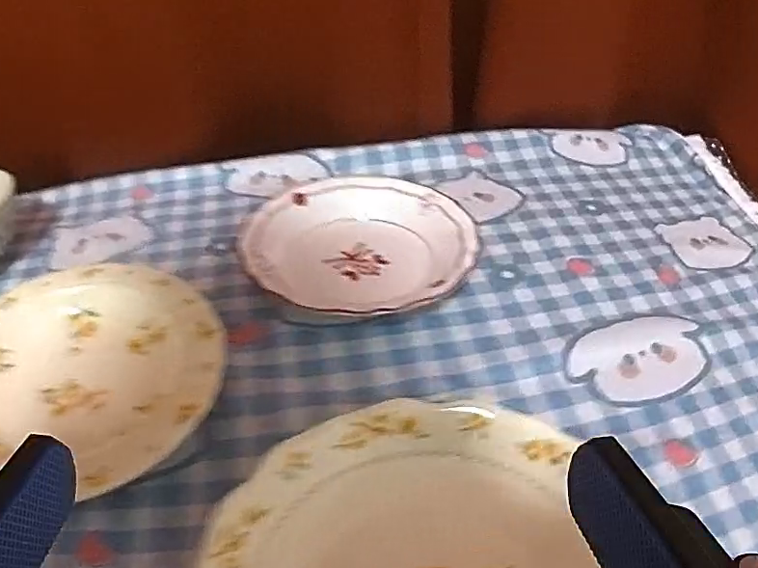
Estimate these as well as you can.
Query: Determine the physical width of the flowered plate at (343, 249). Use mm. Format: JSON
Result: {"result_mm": 174}
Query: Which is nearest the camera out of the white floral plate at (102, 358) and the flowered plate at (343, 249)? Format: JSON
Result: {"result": "white floral plate"}
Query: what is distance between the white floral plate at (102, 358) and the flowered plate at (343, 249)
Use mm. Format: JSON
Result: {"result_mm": 201}
